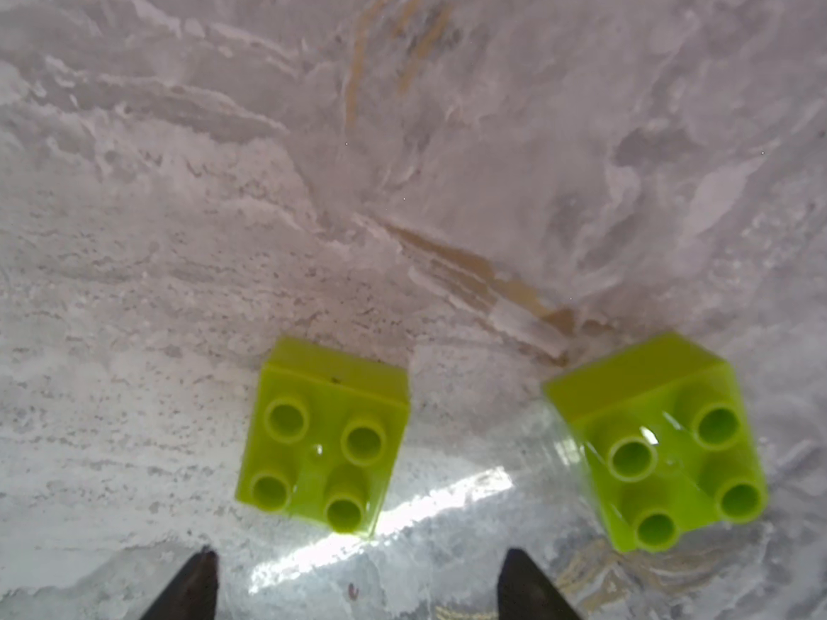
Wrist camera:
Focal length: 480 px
whats the distance gripper tips -> the square lego brick located at (333, 403)
(Unit: inches)
1.3
